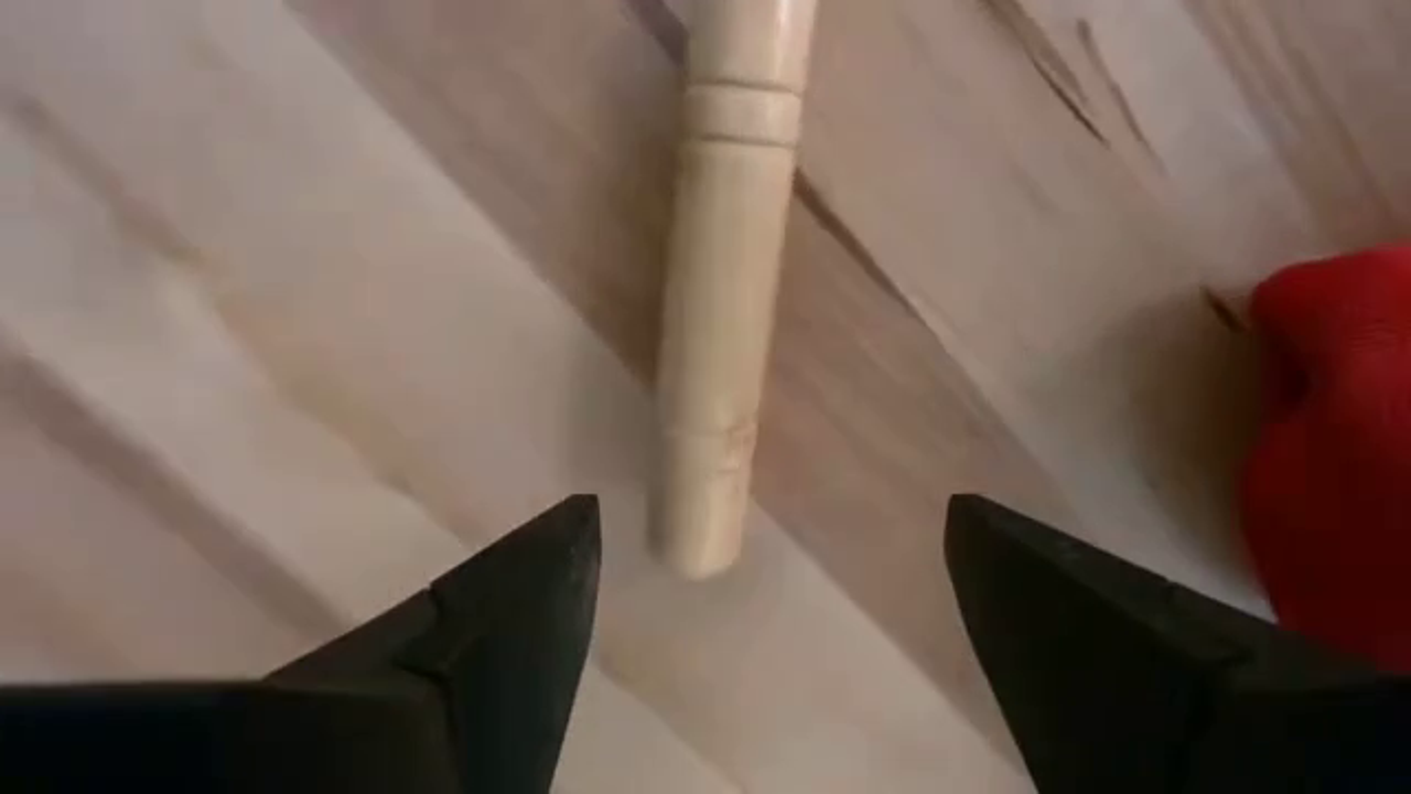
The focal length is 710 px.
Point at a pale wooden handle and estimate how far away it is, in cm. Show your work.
Location: (728, 309)
Edges: (667, 278), (776, 292)
Apparent size = √((776 − 667)² + (292 − 278)²) = 110 px
Real size ≈ 1.8 cm
Distance = focal length × real size ÷ apparent size = 710 × 1.8 ÷ 110 = 11.6 cm
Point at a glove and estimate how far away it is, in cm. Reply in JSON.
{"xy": [1334, 451], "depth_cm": 9.6}
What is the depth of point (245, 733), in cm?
3.6
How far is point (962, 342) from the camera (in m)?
0.125
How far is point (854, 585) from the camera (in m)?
0.146
